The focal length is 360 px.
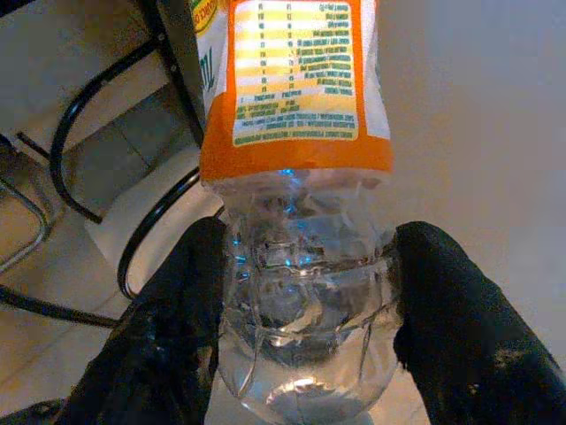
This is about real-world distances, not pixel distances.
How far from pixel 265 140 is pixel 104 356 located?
48mm

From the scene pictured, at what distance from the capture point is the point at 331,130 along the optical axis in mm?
73

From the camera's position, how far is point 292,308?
7.9cm

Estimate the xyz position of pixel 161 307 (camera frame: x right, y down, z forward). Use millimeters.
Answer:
(-22, 18, 65)

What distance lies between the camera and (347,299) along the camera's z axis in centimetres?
7.9

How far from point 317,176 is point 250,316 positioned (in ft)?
0.114

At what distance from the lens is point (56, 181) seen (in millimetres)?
613

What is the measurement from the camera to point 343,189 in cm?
7.6

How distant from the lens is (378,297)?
8.0cm

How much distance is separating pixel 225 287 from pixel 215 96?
0.141 ft

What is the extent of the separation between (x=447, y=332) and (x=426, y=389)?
0.048 feet

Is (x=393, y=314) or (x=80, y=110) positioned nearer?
(x=393, y=314)

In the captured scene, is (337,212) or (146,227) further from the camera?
(146,227)

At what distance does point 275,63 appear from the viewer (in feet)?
0.254

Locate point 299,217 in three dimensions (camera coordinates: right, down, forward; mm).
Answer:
(3, 2, 77)

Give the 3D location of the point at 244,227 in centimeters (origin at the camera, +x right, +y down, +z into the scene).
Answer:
(-0.9, 0.4, 8.1)

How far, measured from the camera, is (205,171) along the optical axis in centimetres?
7.8

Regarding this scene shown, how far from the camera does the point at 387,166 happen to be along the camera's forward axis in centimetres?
7.8

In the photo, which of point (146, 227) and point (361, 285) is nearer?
point (361, 285)

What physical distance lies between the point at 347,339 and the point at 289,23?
2.82 inches

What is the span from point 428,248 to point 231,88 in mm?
55
